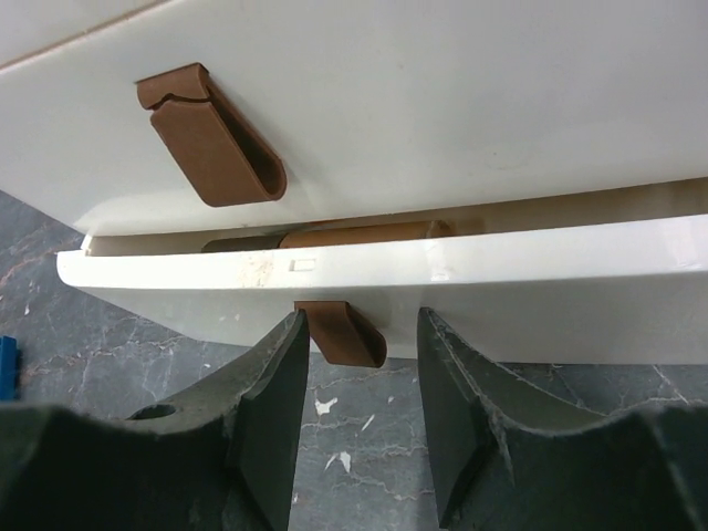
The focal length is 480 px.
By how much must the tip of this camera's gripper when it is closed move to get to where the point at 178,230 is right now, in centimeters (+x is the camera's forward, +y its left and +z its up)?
(3.0, 6.8, 3.0)

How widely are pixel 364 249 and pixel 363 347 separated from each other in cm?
4.0

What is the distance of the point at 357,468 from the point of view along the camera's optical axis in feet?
0.620

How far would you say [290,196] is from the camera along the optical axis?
13.8 centimetres

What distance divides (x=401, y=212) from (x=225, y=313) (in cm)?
8.5

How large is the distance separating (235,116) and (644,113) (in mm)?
86

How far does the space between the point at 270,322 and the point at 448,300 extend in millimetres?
80

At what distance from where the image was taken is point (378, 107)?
101mm

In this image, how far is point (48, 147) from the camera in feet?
0.466

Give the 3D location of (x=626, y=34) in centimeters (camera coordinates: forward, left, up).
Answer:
(7.8, -4.5, 3.8)

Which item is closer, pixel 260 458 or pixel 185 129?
pixel 260 458

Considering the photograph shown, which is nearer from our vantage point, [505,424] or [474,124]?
[505,424]

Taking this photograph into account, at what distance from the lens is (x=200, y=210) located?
0.159 metres

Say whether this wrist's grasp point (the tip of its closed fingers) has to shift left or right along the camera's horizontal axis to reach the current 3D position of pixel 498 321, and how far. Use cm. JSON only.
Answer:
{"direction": "right", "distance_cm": 4.0}

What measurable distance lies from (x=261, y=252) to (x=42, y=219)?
0.341m

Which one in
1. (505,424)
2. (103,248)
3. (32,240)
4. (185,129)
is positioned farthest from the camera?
(32,240)

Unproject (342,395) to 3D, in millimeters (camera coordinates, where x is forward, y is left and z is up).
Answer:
(206, 5, -56)

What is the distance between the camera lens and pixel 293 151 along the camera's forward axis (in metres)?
0.118

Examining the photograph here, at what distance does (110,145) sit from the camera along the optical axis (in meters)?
0.133

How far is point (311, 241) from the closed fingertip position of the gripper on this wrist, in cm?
3.0

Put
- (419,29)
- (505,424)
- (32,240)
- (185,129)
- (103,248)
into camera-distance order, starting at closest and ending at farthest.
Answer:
(505,424) < (419,29) < (185,129) < (103,248) < (32,240)

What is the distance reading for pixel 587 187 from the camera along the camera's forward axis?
113mm

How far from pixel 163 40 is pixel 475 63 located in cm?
6.1

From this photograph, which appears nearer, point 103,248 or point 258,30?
point 258,30

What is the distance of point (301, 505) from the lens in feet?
0.632

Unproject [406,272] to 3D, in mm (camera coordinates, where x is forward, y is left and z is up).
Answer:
(127, -14, -2)

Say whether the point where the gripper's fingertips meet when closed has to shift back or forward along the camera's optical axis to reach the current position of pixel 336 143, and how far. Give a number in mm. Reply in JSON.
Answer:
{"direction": "back", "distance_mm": 37}
